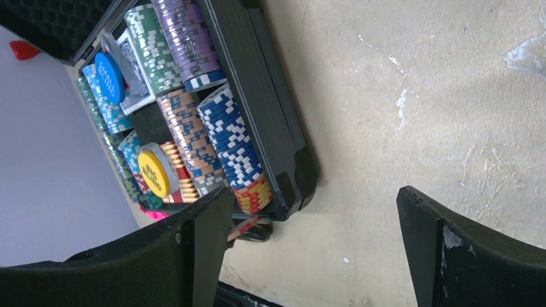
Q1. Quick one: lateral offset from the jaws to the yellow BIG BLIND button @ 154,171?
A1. Left 16.0 cm

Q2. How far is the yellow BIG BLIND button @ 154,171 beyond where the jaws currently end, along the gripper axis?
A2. 11.3 cm

